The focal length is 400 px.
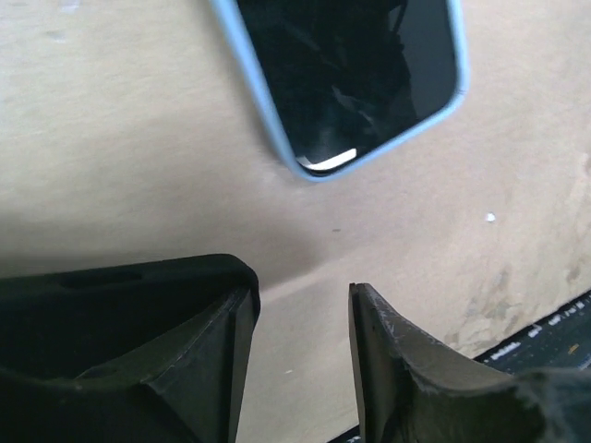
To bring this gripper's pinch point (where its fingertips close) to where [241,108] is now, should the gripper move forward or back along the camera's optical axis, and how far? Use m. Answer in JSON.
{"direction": "back", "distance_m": 0.020}

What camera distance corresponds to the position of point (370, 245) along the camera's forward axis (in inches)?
6.68

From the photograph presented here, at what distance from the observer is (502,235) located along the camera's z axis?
0.204 metres

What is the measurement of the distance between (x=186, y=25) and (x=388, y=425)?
4.46 inches

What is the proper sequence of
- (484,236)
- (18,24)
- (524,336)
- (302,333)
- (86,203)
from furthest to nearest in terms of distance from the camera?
(524,336)
(484,236)
(302,333)
(86,203)
(18,24)

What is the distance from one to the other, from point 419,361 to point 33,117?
0.370 ft

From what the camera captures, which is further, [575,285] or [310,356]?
[575,285]

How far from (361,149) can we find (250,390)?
114 millimetres

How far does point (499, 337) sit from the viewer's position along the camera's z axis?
240 mm

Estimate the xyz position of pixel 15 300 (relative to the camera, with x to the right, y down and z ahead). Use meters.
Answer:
(-0.081, 0.023, 0.120)

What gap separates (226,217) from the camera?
0.459ft

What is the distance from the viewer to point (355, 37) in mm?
121

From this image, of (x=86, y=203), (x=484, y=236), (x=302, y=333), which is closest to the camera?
(x=86, y=203)

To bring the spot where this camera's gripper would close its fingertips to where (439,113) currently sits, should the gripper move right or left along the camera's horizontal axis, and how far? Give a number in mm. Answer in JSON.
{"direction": "right", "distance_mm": 49}

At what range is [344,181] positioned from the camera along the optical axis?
0.502 ft

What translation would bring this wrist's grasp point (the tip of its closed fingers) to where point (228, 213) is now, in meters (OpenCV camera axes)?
(-0.026, -0.029, -0.009)

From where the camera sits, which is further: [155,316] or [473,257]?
[473,257]

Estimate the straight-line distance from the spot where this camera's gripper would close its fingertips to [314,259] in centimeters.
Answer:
1.8

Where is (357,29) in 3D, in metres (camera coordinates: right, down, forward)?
(0.019, -0.058, 0.120)

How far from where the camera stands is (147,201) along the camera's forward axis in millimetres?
128

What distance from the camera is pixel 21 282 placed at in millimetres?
122

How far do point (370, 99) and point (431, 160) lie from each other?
5.1cm

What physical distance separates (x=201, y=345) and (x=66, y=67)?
0.080 metres

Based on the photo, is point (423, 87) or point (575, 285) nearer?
point (423, 87)

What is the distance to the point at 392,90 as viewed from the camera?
0.432 ft

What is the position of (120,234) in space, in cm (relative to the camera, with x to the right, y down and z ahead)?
(-5.5, 0.4, 12.8)

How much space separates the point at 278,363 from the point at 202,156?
0.318 ft
